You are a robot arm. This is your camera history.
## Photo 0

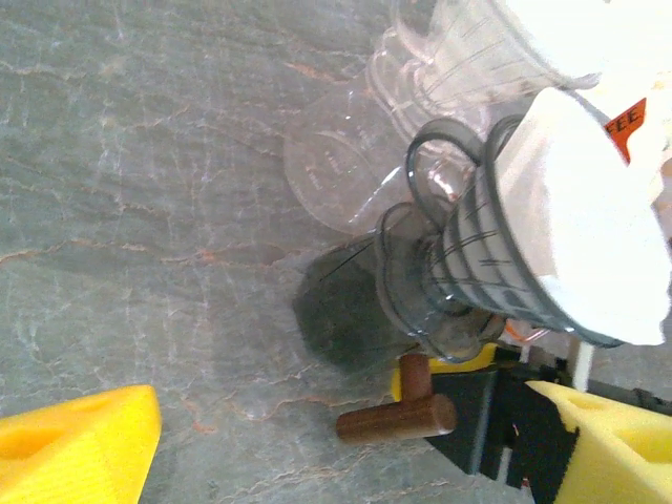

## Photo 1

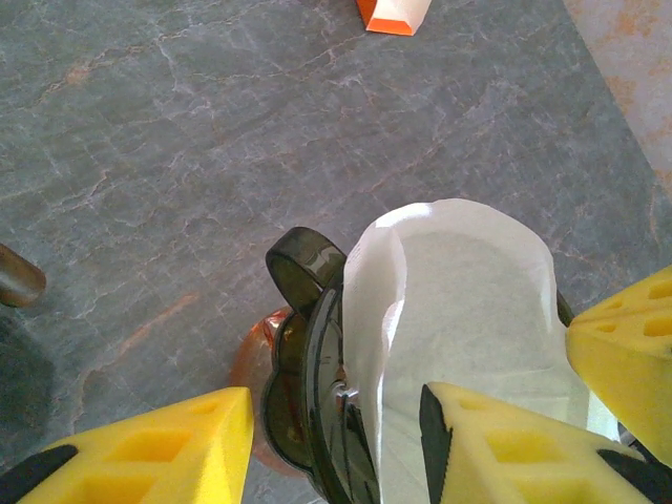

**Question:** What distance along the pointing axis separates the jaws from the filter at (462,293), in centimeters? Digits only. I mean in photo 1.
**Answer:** 5.7

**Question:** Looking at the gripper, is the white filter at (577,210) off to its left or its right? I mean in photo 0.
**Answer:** right

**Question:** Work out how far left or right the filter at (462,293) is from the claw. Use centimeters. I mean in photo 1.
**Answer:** right 4.4

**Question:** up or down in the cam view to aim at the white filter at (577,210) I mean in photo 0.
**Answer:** up

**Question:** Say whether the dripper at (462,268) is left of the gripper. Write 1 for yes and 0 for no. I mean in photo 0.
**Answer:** 0

